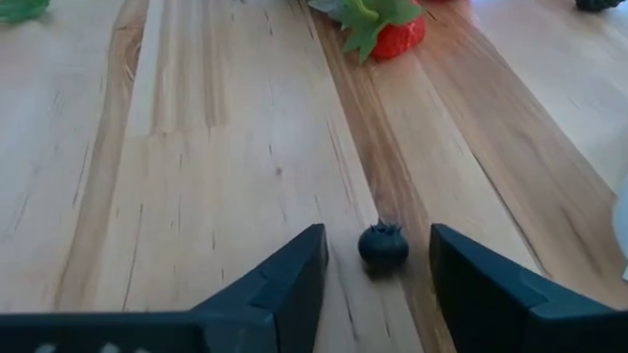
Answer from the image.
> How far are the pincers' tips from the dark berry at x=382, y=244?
7 mm
